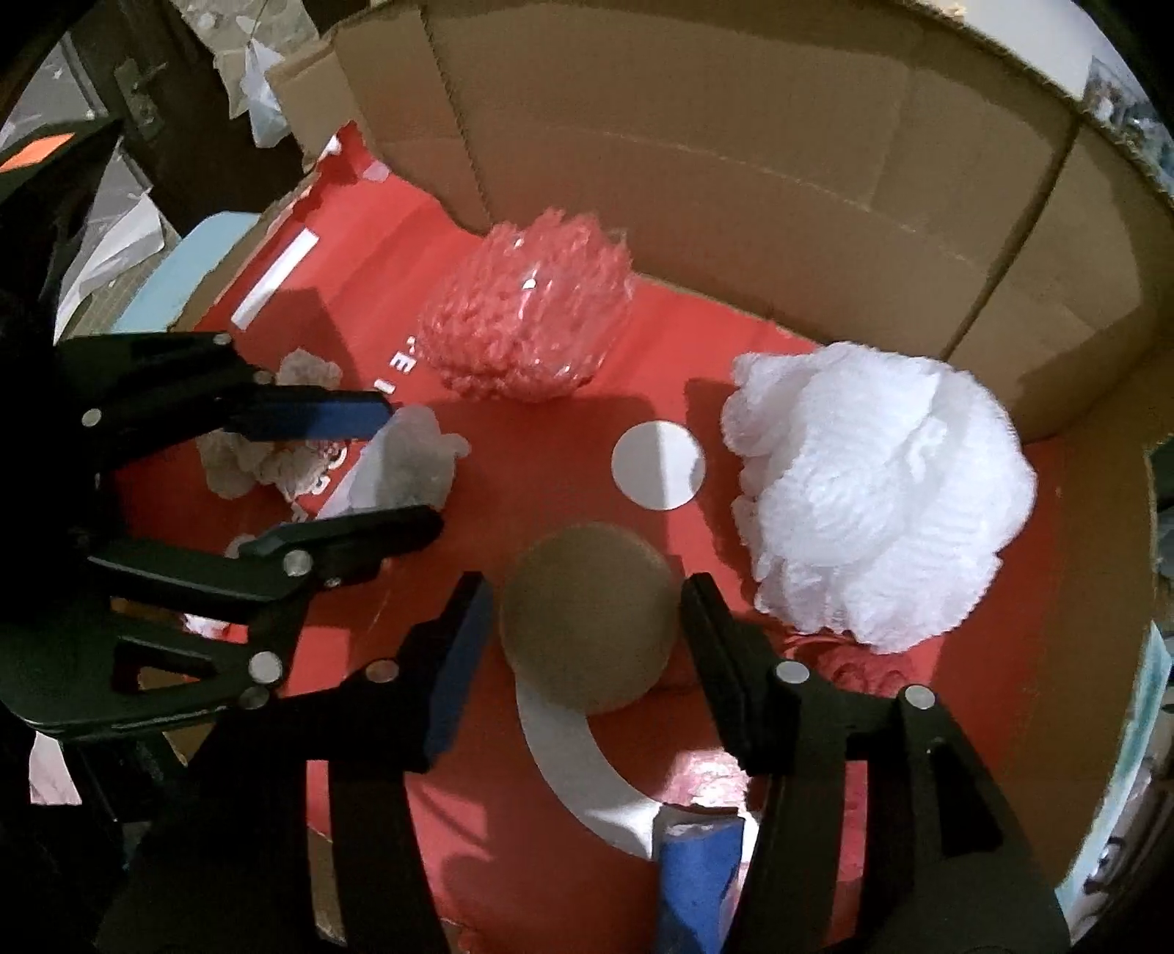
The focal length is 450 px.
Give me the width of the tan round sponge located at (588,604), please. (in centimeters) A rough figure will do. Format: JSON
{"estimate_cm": 5}
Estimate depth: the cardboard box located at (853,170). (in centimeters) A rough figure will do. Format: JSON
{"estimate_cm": 9}
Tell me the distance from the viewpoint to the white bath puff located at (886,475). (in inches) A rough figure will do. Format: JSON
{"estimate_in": 3}
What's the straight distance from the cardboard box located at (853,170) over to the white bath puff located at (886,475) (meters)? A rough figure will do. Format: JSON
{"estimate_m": 0.09}
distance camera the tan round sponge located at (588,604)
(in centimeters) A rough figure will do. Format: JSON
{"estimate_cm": 12}
